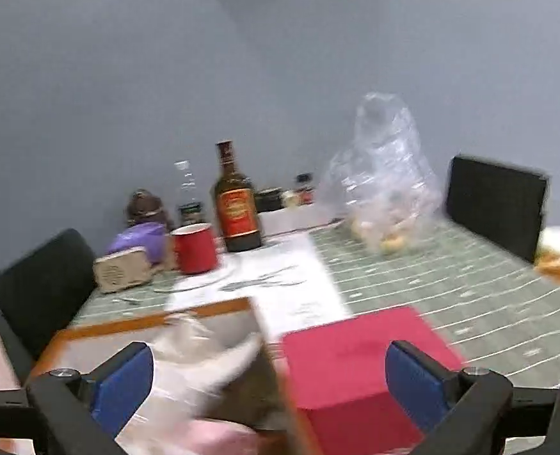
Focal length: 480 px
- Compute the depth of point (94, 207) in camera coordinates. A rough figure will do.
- about 1196 mm
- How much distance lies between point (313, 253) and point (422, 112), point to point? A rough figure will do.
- about 553 mm
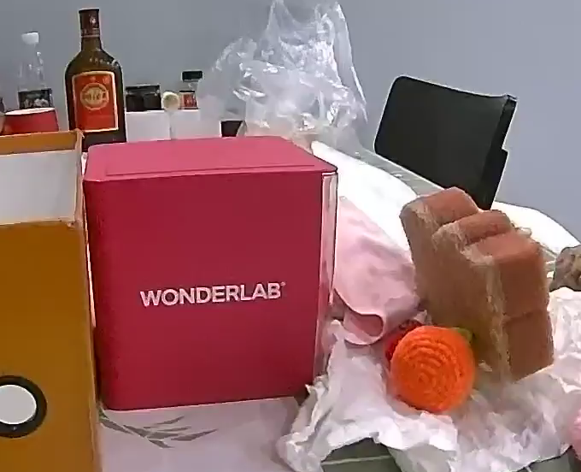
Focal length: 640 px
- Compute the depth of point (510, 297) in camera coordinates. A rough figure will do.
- about 280 mm
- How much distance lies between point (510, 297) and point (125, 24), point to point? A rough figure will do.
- about 1063 mm
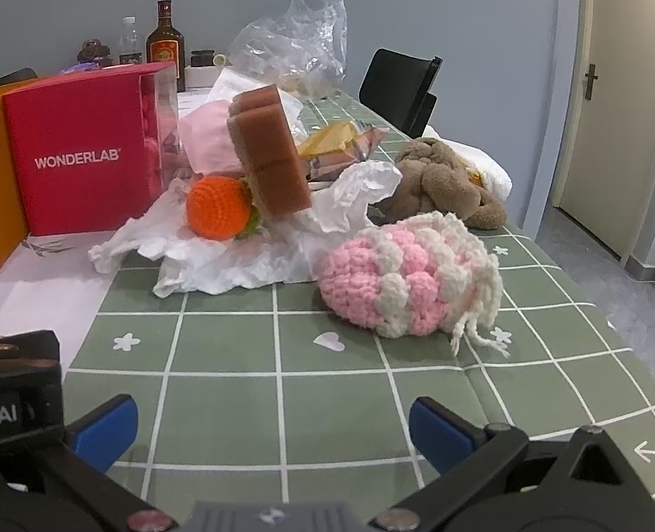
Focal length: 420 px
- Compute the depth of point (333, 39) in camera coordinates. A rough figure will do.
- about 962 mm
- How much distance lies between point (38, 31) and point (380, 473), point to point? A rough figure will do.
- about 1391 mm
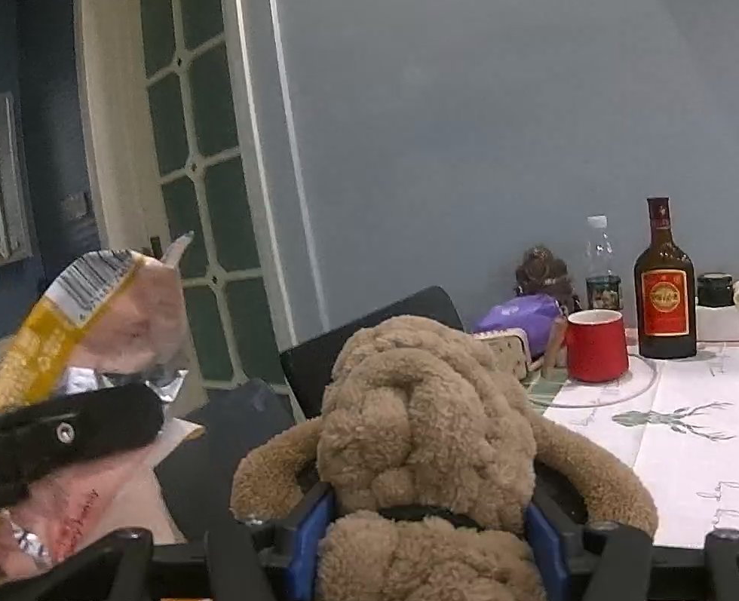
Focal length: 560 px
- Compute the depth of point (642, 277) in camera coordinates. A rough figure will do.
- about 780 mm
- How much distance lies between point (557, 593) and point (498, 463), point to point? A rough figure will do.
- about 37 mm
